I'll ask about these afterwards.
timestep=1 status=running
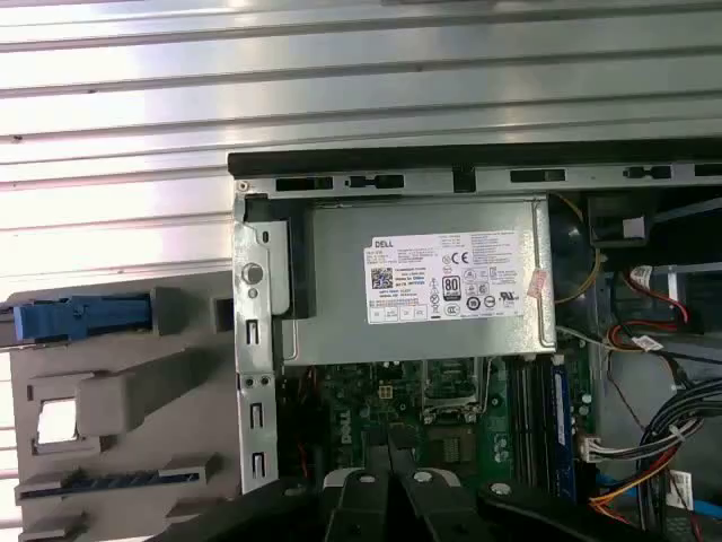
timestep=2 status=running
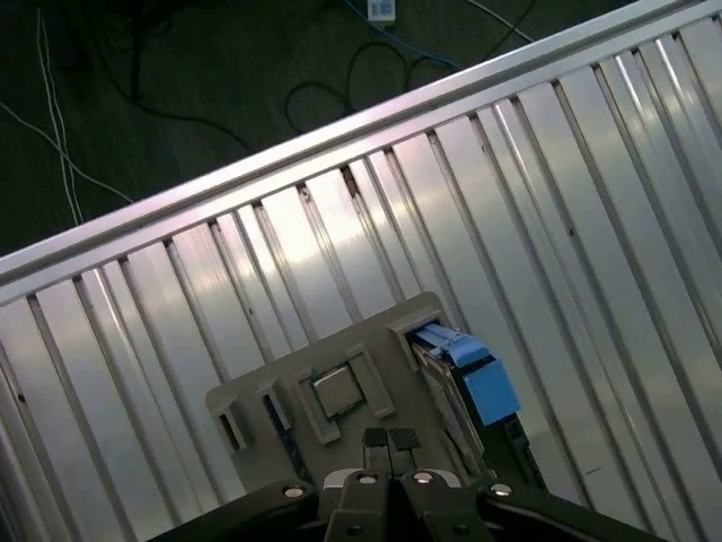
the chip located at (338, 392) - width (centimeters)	3
